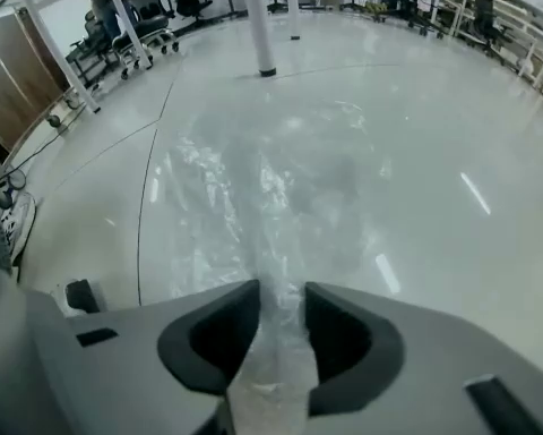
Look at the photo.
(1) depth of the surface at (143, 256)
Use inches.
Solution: 6.2 inches
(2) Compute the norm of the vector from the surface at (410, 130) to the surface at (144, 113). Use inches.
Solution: 18.5 inches
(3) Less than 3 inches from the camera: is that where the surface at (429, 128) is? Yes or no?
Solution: No
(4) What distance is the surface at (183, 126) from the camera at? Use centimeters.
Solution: 22.1 centimeters
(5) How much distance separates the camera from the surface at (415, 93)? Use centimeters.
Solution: 18.3 centimeters
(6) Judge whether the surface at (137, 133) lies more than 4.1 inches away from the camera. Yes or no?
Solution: Yes
